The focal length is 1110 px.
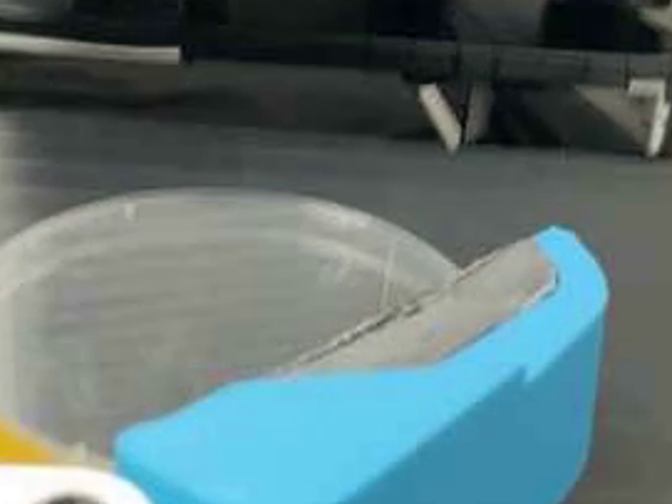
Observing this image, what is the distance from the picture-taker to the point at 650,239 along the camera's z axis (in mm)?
256

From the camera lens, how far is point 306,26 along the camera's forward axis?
0.40m

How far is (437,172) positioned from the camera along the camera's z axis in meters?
0.28

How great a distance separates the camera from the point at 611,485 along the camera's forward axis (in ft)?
0.57

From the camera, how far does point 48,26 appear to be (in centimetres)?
38.6

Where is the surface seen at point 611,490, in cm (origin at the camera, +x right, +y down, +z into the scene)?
(4.2, 3.6, 17.2)

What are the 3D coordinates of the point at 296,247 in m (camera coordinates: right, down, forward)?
(-0.008, -0.001, 0.229)

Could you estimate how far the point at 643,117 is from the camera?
16.81 inches

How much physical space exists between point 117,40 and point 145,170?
0.14m

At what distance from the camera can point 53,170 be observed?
25.6 centimetres

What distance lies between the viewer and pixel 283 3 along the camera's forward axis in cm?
41.3

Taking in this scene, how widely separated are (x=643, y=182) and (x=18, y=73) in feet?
0.74

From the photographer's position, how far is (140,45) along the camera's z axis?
39.1 centimetres

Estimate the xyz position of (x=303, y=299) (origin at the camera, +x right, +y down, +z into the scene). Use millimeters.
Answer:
(-6, 9, 215)
